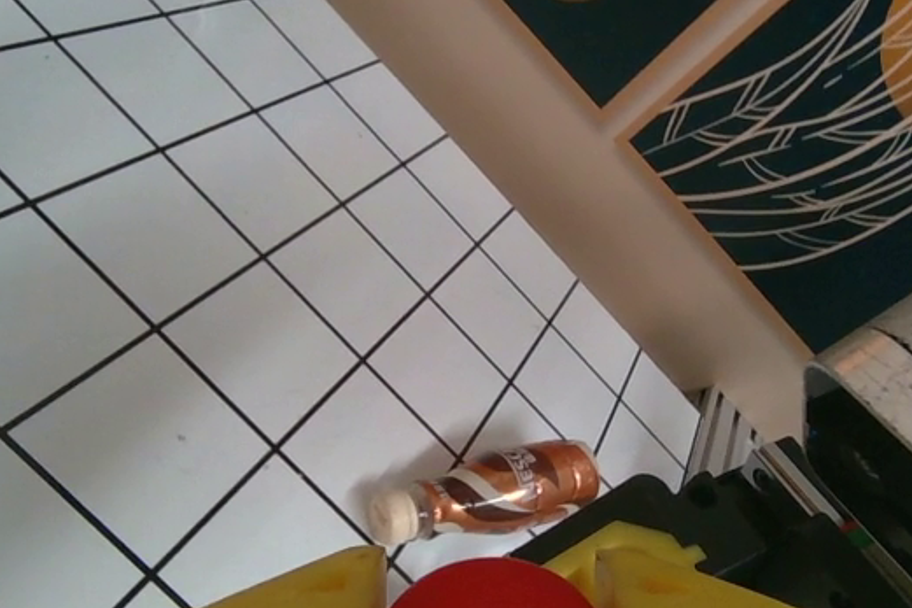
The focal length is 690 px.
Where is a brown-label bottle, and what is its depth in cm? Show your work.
Position in the image: (519, 487)
Opposite edges: (476, 460), (491, 531)
Apparent span = sqrt((491 - 476)**2 + (531 - 460)**2) = 73 px
True span ~ 4.6 cm
Depth = focal length * true span / apparent span = 690 * 4.6 / 73 = 43.5 cm
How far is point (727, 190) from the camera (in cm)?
68.4
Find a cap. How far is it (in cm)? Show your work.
Position in the image: (394, 514)
Opposite edges: (393, 489), (393, 544)
Apparent span = 544 - 489 = 55 px
True span ~ 3.2 cm
Depth = focal length * true span / apparent span = 690 * 3.2 / 55 = 40.1 cm
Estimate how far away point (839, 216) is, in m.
0.65
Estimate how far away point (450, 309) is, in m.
0.58
